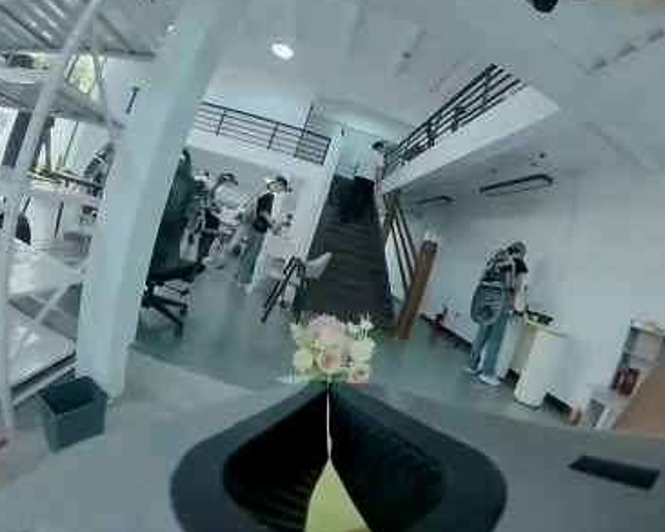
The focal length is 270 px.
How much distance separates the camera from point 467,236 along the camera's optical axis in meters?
4.532

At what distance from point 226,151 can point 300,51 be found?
126.86 inches

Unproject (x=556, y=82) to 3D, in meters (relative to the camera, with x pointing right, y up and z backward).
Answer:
(1.561, 1.227, -1.340)

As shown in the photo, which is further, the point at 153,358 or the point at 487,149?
the point at 487,149

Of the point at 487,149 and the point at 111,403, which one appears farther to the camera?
the point at 487,149

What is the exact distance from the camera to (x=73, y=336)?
1.246 meters

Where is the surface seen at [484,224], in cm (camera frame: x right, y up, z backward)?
(250.6, 66.3, -417.0)

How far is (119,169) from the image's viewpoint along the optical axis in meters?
1.011

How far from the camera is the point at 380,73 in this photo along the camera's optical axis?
19.613ft

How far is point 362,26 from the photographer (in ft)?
15.383

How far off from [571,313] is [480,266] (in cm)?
175.3

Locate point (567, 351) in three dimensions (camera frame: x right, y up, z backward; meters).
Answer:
(2.454, -0.930, -2.332)

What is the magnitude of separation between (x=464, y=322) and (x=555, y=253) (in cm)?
179.4

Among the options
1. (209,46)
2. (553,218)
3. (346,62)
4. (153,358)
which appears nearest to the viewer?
(209,46)

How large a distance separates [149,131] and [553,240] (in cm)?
398.6

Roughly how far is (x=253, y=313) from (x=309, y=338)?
2274mm

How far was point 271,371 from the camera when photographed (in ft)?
5.543

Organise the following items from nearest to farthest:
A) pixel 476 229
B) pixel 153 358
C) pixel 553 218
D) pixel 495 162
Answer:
1. pixel 153 358
2. pixel 553 218
3. pixel 495 162
4. pixel 476 229

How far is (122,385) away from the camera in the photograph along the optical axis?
1283mm

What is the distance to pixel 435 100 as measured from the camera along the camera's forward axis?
6242mm

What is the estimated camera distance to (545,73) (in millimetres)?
1315

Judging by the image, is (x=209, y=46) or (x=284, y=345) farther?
(x=284, y=345)

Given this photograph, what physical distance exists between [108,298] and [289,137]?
228.29 inches
